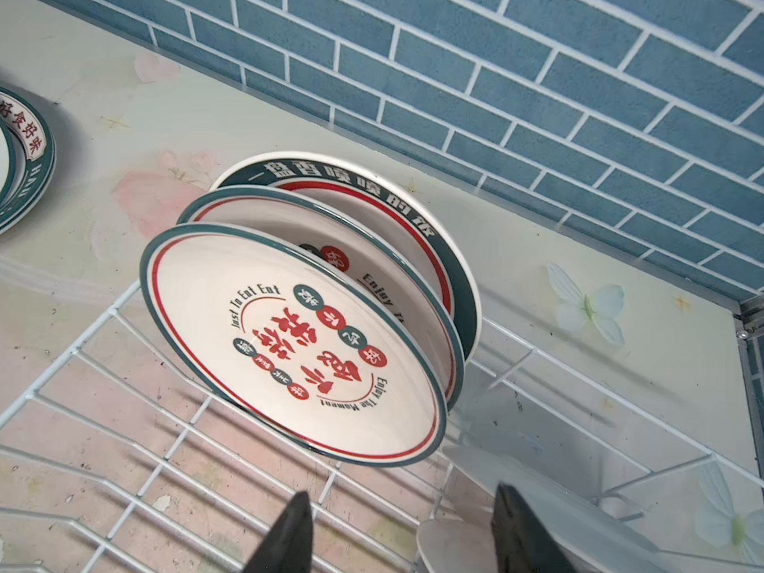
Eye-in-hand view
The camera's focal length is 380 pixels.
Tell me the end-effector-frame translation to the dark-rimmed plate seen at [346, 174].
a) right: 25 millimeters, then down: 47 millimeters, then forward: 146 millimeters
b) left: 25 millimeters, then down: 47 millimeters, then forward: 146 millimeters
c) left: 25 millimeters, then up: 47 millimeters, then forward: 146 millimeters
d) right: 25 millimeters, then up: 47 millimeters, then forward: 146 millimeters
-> c)
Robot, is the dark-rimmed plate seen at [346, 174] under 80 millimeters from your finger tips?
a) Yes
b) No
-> b)
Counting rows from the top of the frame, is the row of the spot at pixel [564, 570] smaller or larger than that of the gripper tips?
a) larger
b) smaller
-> a)
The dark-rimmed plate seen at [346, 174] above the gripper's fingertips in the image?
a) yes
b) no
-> a)
